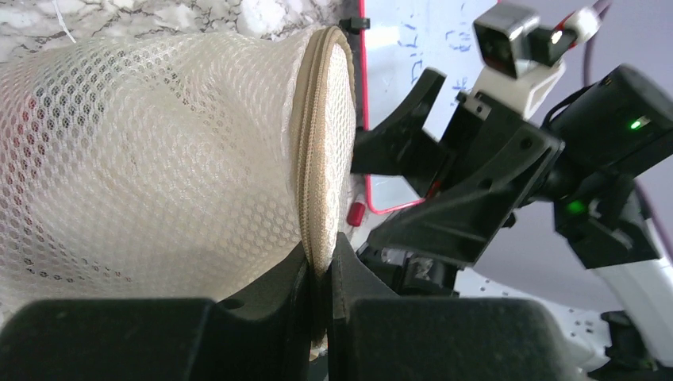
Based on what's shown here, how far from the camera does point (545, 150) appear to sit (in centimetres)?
20.2

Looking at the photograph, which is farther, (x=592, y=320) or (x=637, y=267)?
(x=592, y=320)

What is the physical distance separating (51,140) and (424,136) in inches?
10.09

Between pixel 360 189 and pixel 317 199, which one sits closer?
pixel 317 199

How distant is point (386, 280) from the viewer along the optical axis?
500 millimetres

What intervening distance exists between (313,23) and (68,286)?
14.99 inches

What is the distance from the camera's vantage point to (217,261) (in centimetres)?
14.0

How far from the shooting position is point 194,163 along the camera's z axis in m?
0.136

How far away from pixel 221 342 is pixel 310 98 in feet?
0.295

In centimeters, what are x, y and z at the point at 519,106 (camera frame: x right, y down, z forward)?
(12.7, -6.2, 24.1)

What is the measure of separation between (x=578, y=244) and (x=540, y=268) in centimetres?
48.0

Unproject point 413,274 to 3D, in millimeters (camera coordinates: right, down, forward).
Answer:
(102, 109, 473)

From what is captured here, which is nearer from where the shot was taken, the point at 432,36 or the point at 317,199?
the point at 317,199

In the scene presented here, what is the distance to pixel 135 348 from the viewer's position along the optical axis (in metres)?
0.031

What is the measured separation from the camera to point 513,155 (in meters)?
0.208

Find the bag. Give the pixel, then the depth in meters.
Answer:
[159,159], 0.134 meters

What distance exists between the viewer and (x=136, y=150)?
13.3cm

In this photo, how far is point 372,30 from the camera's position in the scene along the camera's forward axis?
1.527ft

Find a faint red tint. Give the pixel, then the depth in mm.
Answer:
(28, 119), 130 mm
